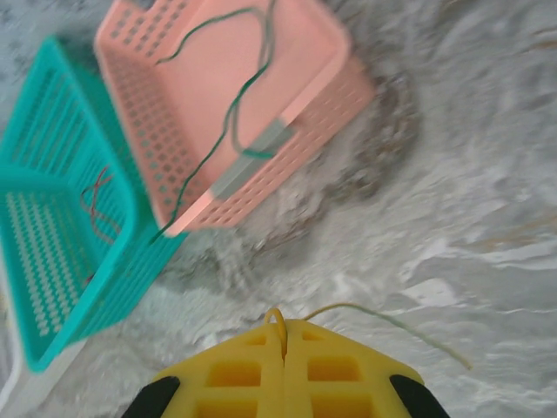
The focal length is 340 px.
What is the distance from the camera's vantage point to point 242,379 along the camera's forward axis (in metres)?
0.073

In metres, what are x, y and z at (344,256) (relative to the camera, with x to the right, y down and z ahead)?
(0.054, 0.039, 0.283)

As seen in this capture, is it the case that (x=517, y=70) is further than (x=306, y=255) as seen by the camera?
No

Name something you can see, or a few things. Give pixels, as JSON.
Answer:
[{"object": "dark cable", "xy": [235, 105]}, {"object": "thin yellow cable", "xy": [392, 320]}, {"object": "red cable", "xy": [95, 198]}]

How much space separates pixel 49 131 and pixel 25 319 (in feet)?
0.914

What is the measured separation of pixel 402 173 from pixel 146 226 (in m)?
0.227

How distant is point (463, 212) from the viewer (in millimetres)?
235

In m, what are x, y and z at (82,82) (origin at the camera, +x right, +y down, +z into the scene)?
(-0.228, -0.147, 0.388)

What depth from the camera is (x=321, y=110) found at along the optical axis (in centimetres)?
25.1

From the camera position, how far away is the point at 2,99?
1.594ft

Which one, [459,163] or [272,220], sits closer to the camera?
[459,163]

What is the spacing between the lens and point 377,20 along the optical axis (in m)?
0.286

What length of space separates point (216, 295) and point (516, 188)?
0.934 ft

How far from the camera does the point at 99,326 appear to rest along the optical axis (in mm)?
402

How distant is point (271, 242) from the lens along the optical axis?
1.076 ft

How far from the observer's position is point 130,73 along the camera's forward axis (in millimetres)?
408

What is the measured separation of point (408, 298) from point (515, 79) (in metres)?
0.166

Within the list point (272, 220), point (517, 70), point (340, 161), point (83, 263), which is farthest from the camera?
point (83, 263)
